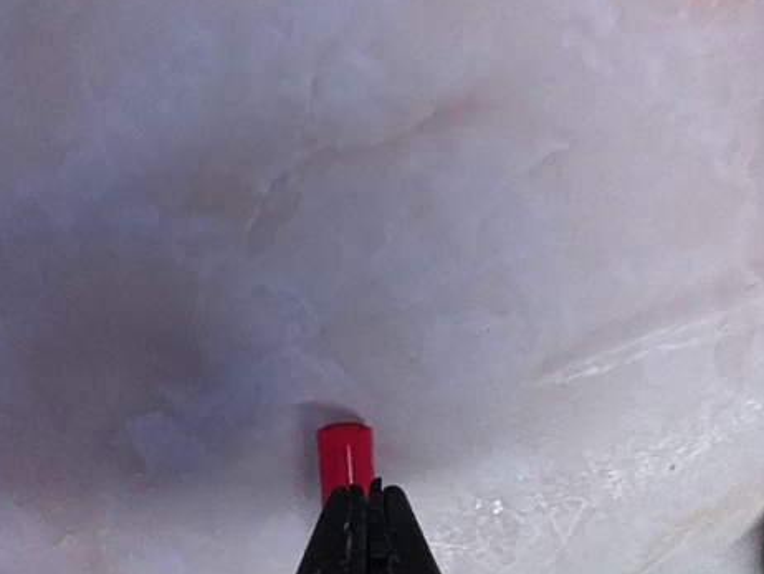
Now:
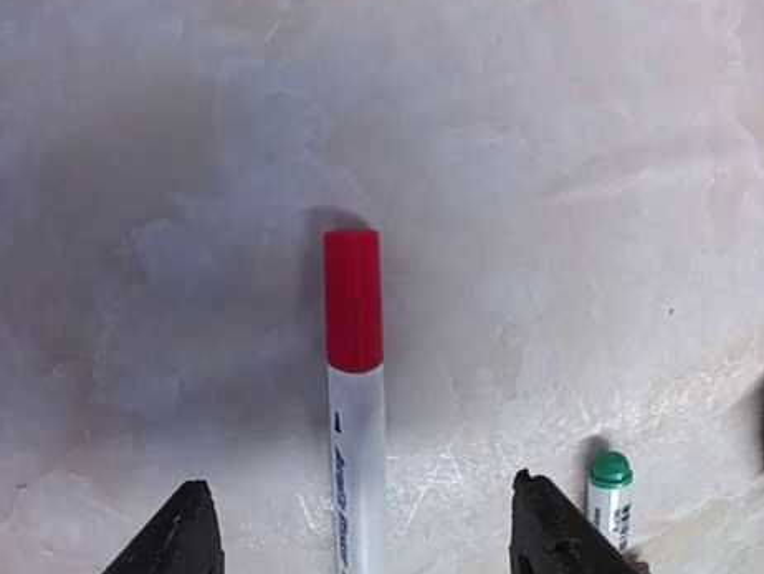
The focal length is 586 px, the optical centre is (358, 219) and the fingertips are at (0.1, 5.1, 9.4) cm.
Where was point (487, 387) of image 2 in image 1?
[483, 557]
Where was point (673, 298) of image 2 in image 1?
[676, 454]
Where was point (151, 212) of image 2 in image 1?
[143, 404]
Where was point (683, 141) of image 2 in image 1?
[690, 298]
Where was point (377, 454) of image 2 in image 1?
out of view
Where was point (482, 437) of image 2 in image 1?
out of view
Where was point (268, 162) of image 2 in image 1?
[256, 357]
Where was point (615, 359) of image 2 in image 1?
[615, 518]
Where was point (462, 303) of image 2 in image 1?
[457, 485]
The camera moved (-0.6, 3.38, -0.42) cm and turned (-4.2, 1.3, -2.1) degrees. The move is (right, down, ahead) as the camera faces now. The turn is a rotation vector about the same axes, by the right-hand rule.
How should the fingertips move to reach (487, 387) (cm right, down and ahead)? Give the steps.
Match in image 1: (483, 557)
Lens distortion: too large to triangulate
Estimated depth ≈ 13.7 cm
Right of the camera ≈ 3.1 cm
Down from the camera ≈ 4.1 cm
From the fingertips = (right, down, depth) - fingertips = (3.1, 4.1, 13.7) - (0.1, 5.1, 9.4) = (3.0, -1.0, 4.3) cm
Would the fingertips close on that exact spot? no
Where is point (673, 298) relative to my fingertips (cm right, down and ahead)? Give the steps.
Match in image 1: (676, 454)
Lens distortion: too large to triangulate
Estimated depth ≈ 13.9 cm
Right of the camera ≈ 8.4 cm
Down from the camera ≈ 2.1 cm
From the fingertips = (right, down, depth) - fingertips = (8.4, 2.1, 13.9) - (0.1, 5.1, 9.4) = (8.3, -3.0, 4.5) cm
Would the fingertips close on that exact spot? no
